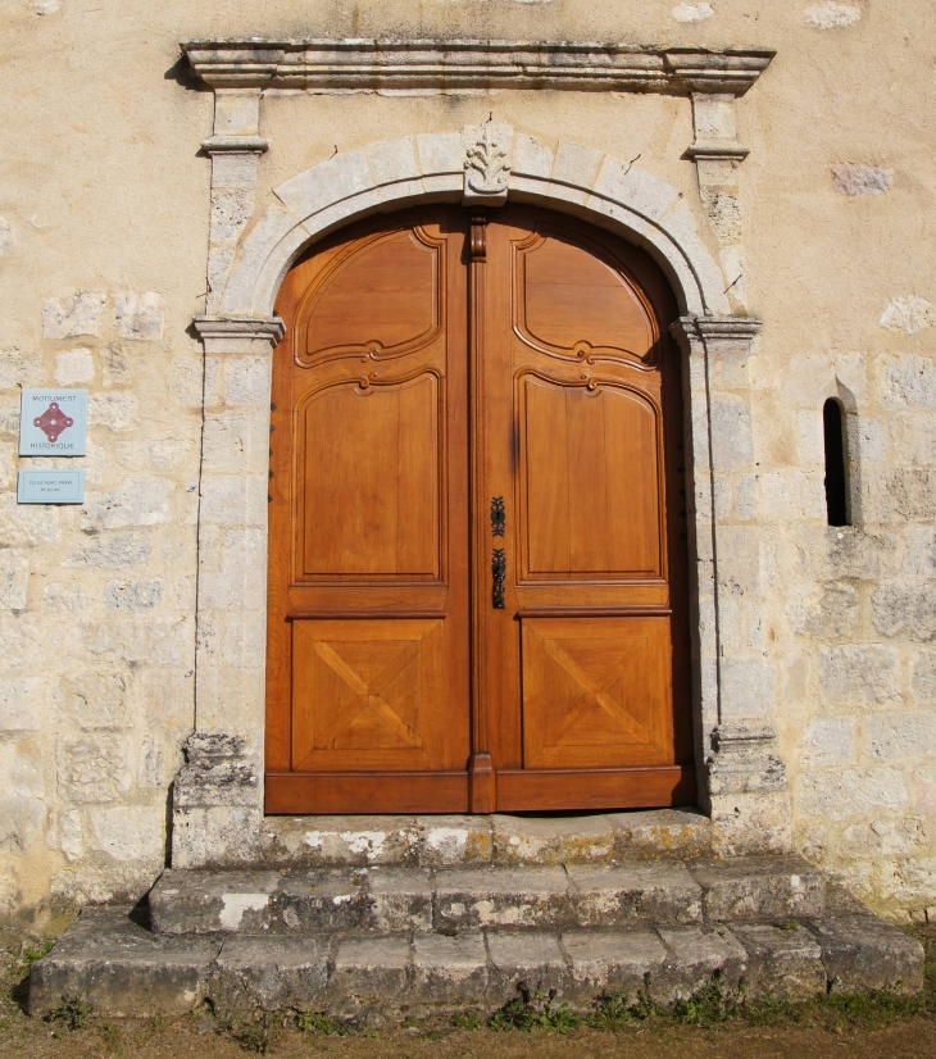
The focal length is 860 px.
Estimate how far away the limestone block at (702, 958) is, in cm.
287.5
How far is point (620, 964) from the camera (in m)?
2.850
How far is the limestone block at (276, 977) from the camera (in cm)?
280.1
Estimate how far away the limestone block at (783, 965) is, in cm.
290.8
